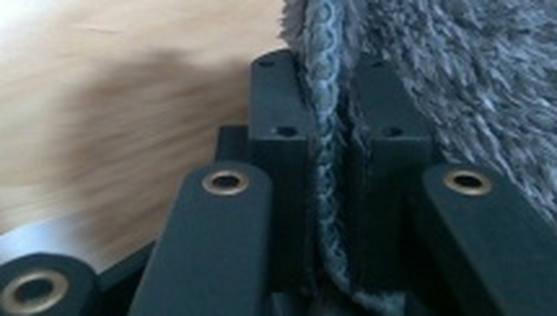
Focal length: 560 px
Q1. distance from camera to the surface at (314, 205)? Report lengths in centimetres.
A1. 9.3

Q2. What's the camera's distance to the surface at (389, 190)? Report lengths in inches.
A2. 3.4

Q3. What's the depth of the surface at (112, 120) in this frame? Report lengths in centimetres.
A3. 26.5

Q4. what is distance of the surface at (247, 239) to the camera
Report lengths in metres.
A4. 0.067

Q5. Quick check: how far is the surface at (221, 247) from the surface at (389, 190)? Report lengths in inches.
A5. 1.2

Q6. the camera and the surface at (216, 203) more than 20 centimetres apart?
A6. no

